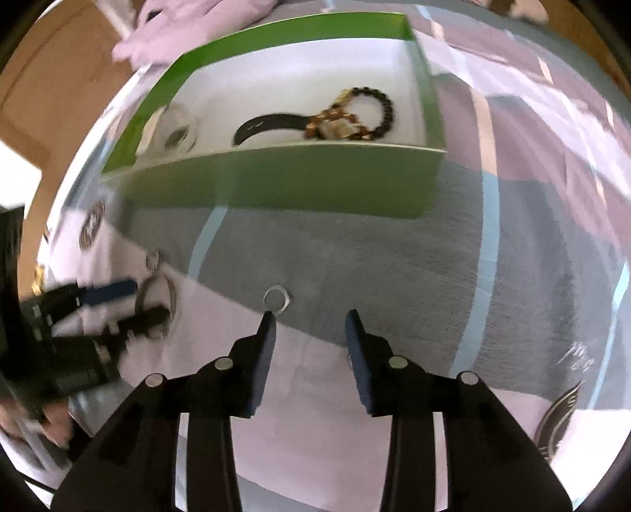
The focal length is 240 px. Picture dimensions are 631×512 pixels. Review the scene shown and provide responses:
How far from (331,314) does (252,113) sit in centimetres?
21.3

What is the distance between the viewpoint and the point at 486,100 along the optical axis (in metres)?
0.15

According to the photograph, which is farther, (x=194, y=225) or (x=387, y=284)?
(x=194, y=225)

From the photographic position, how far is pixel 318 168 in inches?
4.62

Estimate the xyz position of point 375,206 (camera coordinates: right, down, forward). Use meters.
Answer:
(0.040, -0.031, 0.147)

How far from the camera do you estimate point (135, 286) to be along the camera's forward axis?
17.5 cm

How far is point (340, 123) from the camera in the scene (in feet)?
0.54

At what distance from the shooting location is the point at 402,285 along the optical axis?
0.472 feet

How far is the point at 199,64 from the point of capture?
221 millimetres

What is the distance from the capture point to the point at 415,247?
0.15 m

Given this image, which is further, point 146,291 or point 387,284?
point 146,291

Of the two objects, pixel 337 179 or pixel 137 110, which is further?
pixel 137 110

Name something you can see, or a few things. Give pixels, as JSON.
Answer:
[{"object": "small silver ring", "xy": [277, 299]}]

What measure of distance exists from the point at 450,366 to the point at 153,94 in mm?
375

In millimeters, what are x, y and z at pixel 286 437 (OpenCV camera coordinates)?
(-17, 122, 131)

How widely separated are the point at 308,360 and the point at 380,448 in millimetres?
80

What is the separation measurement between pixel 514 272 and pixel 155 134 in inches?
12.81

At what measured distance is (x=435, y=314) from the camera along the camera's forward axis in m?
0.13
